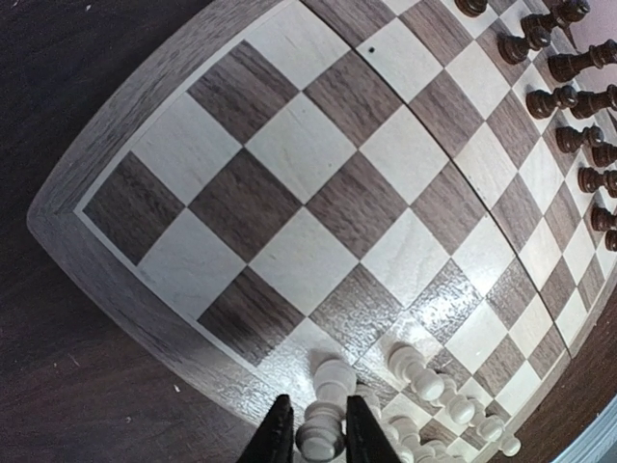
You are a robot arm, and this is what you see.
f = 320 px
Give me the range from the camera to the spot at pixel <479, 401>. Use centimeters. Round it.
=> About 15 centimeters
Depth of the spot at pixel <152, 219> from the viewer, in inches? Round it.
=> About 4 inches
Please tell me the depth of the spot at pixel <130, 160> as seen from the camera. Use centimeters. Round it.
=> About 10 centimeters
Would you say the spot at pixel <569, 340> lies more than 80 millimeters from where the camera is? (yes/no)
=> Yes
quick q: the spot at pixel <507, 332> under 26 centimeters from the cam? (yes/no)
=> Yes
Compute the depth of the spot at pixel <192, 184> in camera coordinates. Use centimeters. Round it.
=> About 11 centimeters
